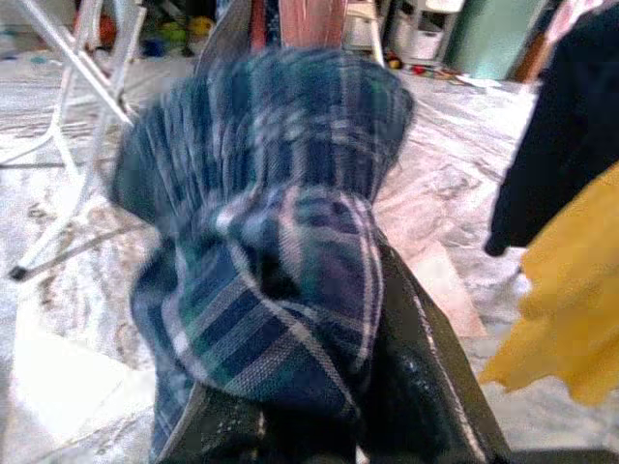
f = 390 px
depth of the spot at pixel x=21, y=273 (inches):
37
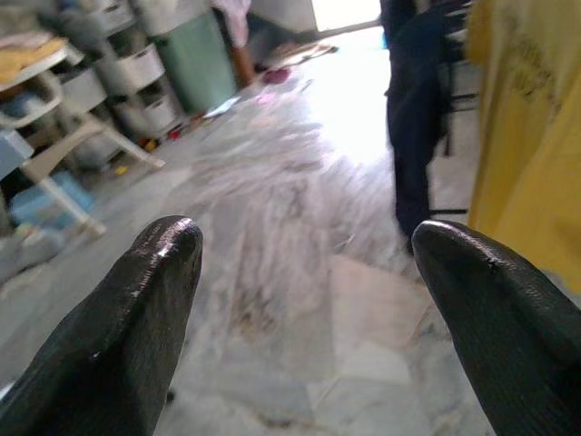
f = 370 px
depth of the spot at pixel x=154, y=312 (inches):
3
